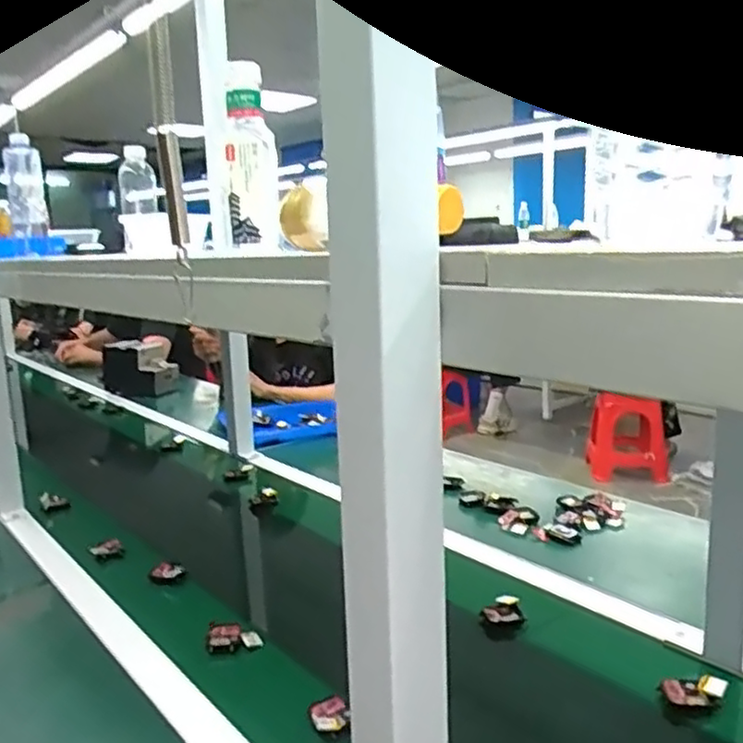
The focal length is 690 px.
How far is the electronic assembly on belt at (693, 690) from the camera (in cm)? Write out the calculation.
Opposite edges: (658, 689), (727, 689)
Physical size ≈ 6.4 cm
Size in pixels = 727 - 658 = 69 px
Distance from the camera = focal length * physical size / size in pixels = 690 * 6.4 / 69 = 64.0 cm
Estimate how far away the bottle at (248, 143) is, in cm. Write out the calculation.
Opposite edges: (246, 60), (255, 245)
Physical size ≈ 20.3 cm
Size in pixels = sqrt((255 - 246)^2 + (245 - 60)^2) = 185 px
Distance from the camera = focal length * physical size / size in pixels = 690 * 20.3 / 185 = 75.7 cm
